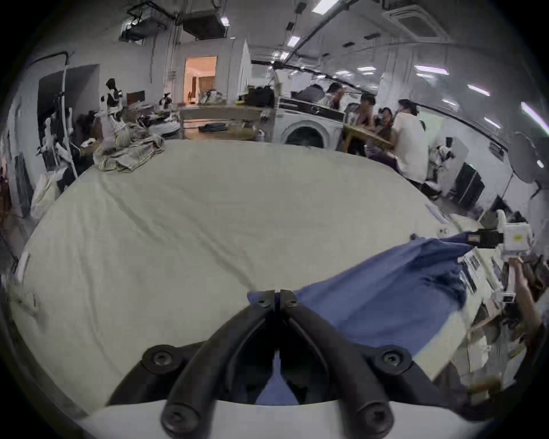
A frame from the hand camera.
As for point (243, 281) and point (274, 189), the farther away is point (274, 189).
Comparing point (184, 324) with point (214, 168), the object at greater depth is point (214, 168).
The distance between the lens and point (200, 338) is sixteen centimetres.
Comparing how far point (134, 249) and point (155, 319) are from the camera, the nearer is point (155, 319).
Straight-line distance, point (274, 189) to point (214, 168): twenty-two centimetres.
